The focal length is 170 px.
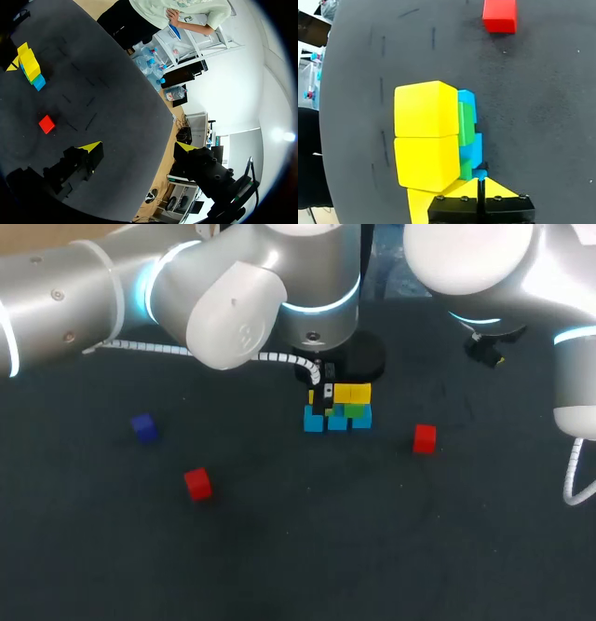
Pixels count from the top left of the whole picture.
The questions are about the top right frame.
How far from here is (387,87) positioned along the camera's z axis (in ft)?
0.729

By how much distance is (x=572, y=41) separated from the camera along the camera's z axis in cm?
13.5

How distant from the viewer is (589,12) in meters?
0.124

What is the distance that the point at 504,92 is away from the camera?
6.39 inches

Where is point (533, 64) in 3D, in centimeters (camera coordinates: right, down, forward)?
(8.4, -4.7, 15.1)

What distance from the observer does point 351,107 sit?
254 mm

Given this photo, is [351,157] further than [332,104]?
No

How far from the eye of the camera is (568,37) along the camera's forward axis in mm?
136

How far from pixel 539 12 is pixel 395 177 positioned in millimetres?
268

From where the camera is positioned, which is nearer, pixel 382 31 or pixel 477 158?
pixel 477 158

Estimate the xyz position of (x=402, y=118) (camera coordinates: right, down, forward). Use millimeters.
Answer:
(-26, 4, 99)

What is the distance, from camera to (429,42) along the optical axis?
7.88 inches

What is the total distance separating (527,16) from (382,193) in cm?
29.4

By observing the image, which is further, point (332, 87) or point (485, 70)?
point (332, 87)

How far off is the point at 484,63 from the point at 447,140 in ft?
0.349

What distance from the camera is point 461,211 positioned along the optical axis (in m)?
0.067

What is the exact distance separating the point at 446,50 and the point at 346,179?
27.4 centimetres

